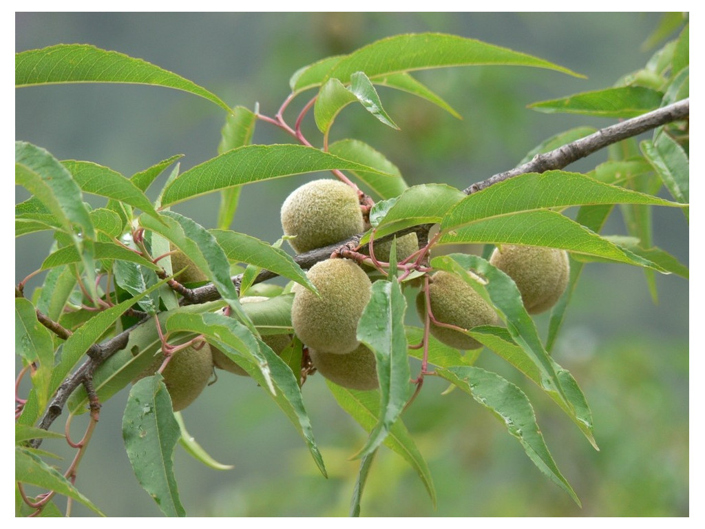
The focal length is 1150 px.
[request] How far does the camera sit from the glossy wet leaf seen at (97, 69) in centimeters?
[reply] 36.2 cm
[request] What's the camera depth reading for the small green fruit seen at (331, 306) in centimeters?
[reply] 37.1 cm
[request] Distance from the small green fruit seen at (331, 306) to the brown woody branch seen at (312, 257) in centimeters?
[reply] 3.8 cm
